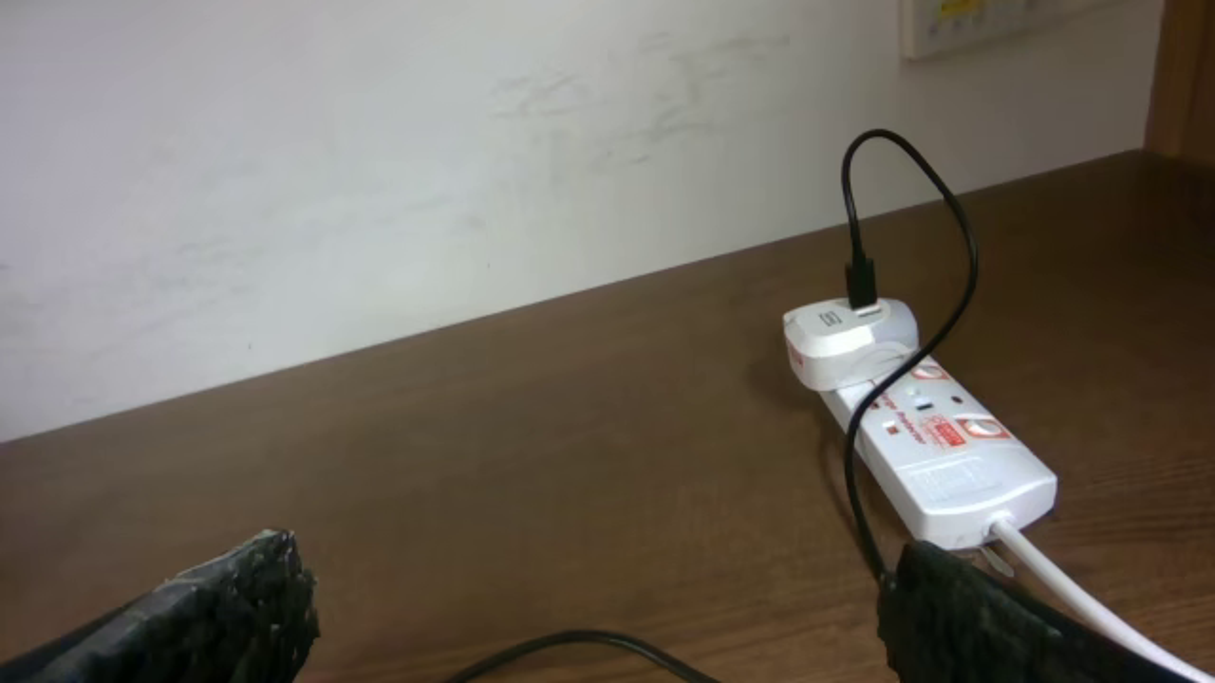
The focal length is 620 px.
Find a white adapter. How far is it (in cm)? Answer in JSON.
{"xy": [849, 344], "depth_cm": 34.4}
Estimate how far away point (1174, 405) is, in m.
0.318
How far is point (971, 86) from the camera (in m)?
0.568
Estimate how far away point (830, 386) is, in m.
0.353
